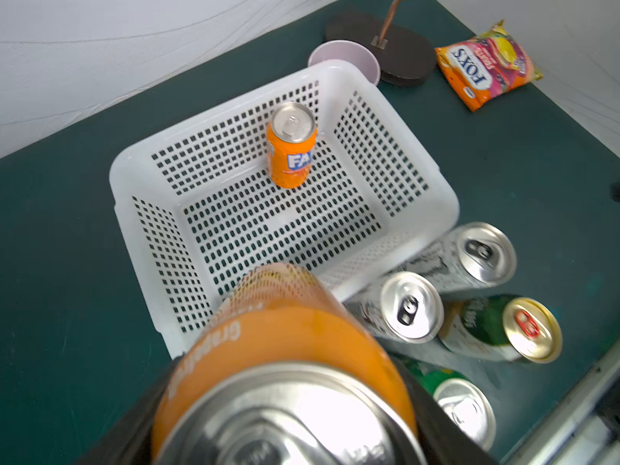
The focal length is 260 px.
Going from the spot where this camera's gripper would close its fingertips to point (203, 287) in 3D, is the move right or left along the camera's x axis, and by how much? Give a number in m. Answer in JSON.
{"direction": "left", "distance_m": 0.134}

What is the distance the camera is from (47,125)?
0.374m

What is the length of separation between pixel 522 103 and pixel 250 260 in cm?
56.1

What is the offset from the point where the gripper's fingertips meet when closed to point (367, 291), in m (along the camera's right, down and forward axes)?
(0.065, 0.007, 0.171)

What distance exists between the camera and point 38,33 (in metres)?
0.296

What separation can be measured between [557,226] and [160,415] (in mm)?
573

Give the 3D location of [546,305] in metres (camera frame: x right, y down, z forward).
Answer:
(0.335, 0.097, 0.409)

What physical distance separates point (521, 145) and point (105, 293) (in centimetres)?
69.7

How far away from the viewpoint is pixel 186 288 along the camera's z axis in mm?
296

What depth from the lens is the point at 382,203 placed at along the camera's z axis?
15.74 inches

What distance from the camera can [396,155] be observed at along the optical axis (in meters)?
0.335

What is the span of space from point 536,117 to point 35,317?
0.850 m

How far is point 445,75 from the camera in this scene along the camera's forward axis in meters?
0.510

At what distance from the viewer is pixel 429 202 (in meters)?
0.328

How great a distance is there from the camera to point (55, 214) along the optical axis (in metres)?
0.353

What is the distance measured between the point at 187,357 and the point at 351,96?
0.357 m

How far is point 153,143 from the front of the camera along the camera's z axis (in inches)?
11.49

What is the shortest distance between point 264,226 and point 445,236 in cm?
23.2

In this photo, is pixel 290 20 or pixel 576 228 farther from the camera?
pixel 290 20

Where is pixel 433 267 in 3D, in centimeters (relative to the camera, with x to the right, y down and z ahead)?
(12.6, 3.3, 28.5)

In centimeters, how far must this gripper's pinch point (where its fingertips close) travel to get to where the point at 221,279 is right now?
28.8

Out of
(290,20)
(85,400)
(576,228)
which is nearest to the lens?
(85,400)

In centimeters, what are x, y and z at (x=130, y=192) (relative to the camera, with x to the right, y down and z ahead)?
(-21.1, -4.4, 28.5)

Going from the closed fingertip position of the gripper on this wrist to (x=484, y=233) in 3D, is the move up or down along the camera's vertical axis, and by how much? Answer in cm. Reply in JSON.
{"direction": "up", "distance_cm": 4.7}

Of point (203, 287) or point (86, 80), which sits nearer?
point (203, 287)

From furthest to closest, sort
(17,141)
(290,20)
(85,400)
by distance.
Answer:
(290,20)
(17,141)
(85,400)

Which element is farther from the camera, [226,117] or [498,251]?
[226,117]
